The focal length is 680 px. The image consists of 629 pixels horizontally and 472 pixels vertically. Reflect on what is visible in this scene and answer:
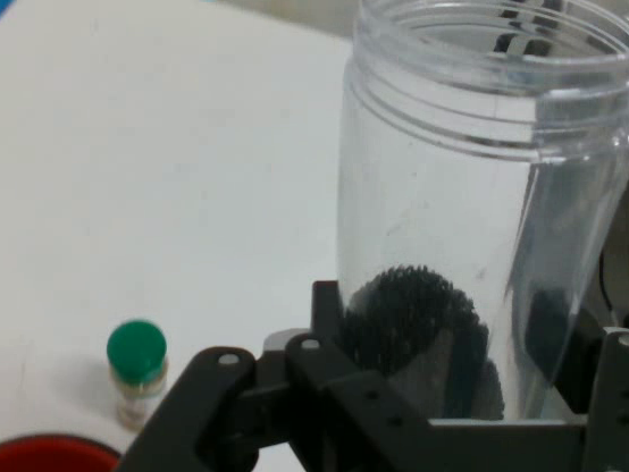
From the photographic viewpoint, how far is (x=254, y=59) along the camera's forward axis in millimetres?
783

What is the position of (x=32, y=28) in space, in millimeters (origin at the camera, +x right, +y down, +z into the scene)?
(-302, -222, 747)

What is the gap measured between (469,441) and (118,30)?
74.9cm

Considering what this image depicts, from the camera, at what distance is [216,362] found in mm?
139

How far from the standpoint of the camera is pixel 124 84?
0.723m

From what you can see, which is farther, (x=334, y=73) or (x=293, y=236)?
(x=334, y=73)

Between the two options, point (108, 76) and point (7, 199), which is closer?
point (7, 199)

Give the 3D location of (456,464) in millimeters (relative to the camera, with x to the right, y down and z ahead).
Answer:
(20, 32, 97)

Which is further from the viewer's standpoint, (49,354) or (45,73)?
(45,73)

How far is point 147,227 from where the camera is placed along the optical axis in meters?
0.623

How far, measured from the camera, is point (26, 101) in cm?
68.5

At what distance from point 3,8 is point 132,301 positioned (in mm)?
500

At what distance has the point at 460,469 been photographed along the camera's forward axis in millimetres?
96

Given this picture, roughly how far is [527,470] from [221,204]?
56.4 centimetres

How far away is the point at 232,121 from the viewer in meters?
0.718

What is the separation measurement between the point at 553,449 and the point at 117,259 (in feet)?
1.741

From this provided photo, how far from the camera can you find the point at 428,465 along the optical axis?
0.097 metres

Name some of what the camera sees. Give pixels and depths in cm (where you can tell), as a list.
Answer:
- clear plastic jar [497, 191]
- green cap [136, 369]: 43.8 cm
